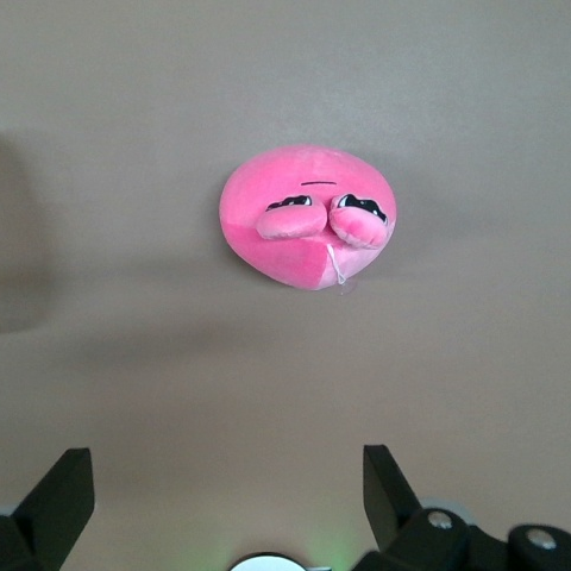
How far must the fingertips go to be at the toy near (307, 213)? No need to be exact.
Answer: roughly 0.26 m
